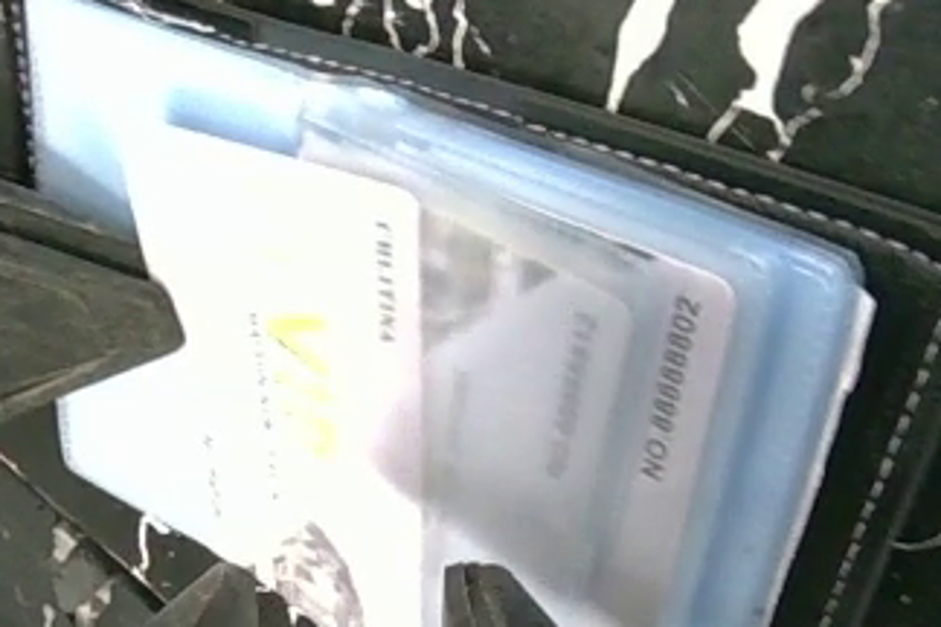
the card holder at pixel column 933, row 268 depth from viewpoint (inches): 5
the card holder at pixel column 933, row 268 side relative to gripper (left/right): right
